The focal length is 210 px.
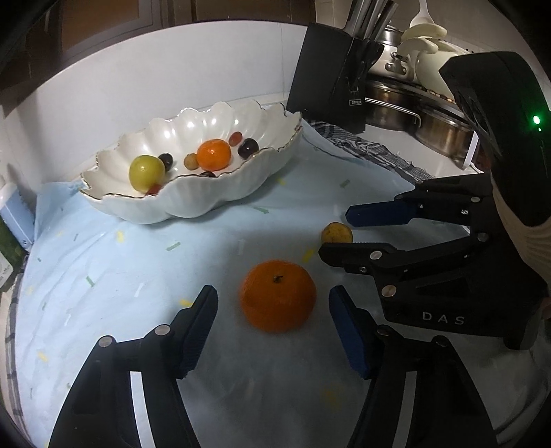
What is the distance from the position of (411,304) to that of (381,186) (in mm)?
182

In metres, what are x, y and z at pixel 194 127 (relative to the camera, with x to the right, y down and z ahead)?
(-0.133, -0.182, 0.311)

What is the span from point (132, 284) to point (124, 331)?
43 millimetres

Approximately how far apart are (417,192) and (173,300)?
0.648ft

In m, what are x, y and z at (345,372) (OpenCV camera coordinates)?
(0.043, 0.082, 0.101)

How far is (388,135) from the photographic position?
375 millimetres

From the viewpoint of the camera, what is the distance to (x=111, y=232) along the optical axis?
0.190 meters

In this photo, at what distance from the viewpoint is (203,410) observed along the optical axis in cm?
8.7

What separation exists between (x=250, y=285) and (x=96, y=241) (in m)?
0.206

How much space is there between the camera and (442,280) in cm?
6.3

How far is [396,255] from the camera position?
93 mm

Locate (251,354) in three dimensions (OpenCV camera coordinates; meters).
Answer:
(-0.013, 0.073, 0.113)

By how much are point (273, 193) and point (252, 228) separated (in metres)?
0.053

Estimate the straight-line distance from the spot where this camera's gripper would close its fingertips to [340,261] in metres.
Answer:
0.048

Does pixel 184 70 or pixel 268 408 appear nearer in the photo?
pixel 268 408

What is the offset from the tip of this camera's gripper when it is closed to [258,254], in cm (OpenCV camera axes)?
(-1.1, -1.9, 3.6)

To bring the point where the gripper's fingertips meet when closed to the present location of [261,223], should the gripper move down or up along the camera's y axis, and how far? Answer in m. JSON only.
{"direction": "up", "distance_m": 0.044}

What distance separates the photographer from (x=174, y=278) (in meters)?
0.153

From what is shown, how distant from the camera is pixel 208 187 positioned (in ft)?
0.482

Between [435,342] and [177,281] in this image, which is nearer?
[435,342]

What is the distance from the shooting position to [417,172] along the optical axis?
0.259m

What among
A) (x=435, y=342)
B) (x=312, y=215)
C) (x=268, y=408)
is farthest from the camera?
(x=312, y=215)

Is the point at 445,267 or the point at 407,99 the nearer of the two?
the point at 445,267

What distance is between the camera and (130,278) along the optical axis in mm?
151

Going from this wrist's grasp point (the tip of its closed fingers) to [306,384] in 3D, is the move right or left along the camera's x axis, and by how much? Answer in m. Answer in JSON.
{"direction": "right", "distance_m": 0.020}

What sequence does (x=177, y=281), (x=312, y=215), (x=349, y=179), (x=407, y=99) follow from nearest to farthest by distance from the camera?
(x=177, y=281) < (x=312, y=215) < (x=349, y=179) < (x=407, y=99)

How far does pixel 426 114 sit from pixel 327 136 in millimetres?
247
